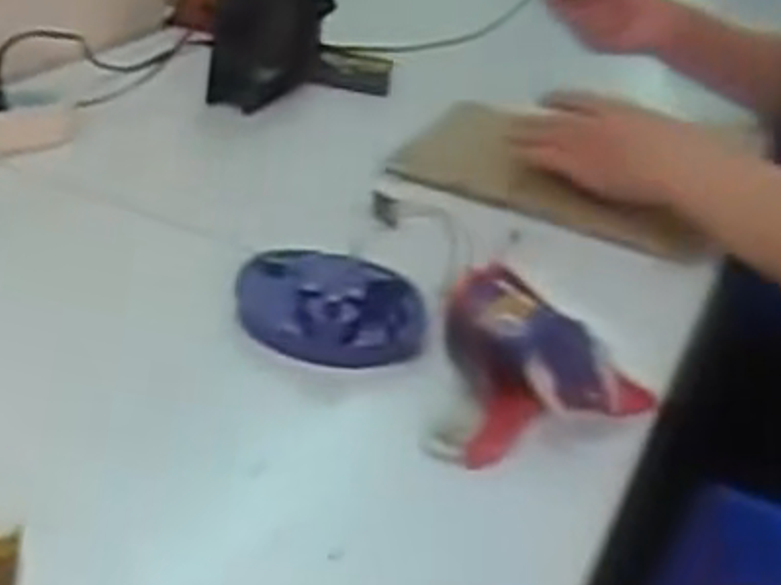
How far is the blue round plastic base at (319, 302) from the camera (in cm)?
72.4
